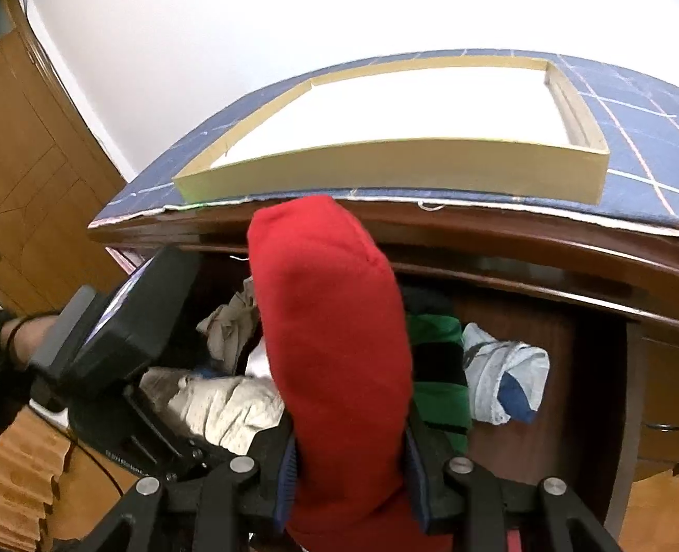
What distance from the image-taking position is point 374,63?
1.652 ft

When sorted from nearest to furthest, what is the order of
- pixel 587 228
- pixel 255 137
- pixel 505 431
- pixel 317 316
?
1. pixel 317 316
2. pixel 587 228
3. pixel 505 431
4. pixel 255 137

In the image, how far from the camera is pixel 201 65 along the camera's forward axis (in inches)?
29.57

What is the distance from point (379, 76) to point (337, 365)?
385 mm

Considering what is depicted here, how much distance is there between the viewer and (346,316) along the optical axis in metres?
0.082

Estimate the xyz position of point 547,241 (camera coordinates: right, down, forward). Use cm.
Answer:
(8.1, -1.6, 10.7)

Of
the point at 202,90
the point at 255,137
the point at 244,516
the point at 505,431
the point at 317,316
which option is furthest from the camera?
the point at 202,90

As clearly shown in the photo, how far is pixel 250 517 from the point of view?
56 mm

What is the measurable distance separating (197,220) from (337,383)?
0.642 ft

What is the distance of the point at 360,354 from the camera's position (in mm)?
84

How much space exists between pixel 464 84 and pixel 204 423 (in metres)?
0.366

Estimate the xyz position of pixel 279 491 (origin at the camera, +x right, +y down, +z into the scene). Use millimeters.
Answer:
(-15, 52, 65)

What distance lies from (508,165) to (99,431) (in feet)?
0.791

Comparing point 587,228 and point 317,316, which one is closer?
point 317,316

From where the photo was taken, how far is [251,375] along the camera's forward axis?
0.249 m

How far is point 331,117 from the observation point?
0.276m

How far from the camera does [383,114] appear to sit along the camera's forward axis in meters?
0.245

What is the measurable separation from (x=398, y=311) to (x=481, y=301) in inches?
8.14

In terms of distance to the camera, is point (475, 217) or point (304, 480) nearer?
point (304, 480)

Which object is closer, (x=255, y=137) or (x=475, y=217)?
(x=475, y=217)

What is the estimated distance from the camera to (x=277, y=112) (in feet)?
1.137

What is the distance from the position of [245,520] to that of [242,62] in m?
0.945

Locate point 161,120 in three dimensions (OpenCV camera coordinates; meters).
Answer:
(-0.691, -0.638, 1.013)
